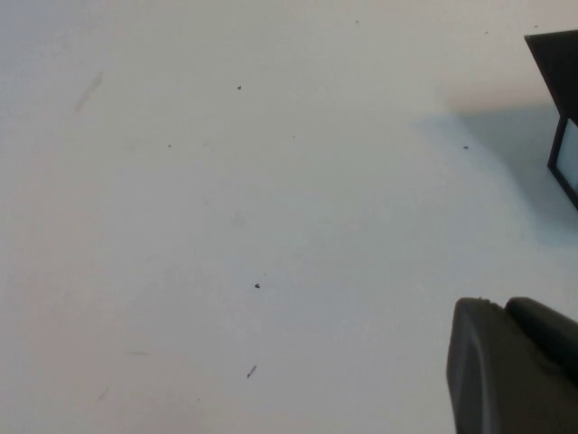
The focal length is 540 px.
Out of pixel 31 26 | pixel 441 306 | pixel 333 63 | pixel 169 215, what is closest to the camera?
pixel 441 306

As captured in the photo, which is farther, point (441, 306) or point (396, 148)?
point (396, 148)

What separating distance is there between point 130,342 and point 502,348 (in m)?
0.264

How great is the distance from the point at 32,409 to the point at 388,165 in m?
0.274

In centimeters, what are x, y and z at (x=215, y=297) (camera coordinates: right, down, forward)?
(-4.2, 4.4, 32.9)

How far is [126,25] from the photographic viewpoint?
2.180 feet

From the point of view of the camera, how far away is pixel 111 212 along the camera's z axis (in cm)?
40.4

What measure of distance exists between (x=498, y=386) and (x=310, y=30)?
55.9 cm

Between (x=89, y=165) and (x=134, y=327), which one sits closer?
(x=134, y=327)

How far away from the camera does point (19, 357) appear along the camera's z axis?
31.9cm

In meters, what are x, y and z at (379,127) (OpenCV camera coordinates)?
(0.075, -0.077, 0.434)

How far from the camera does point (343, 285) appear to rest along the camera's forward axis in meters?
0.321

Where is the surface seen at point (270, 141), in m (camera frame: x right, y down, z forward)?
(-0.012, -0.067, 0.443)

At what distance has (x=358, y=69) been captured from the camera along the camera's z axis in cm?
50.8

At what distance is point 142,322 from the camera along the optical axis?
12.76 inches

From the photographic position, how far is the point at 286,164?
41.7 centimetres

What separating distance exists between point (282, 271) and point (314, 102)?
0.646ft

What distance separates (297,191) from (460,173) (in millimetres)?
114

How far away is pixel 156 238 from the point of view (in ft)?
1.236

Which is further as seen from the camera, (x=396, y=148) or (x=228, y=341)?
(x=396, y=148)

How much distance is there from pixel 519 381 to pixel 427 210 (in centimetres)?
28.9

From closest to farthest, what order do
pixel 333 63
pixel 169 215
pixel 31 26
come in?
1. pixel 169 215
2. pixel 333 63
3. pixel 31 26

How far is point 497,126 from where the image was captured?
412 mm
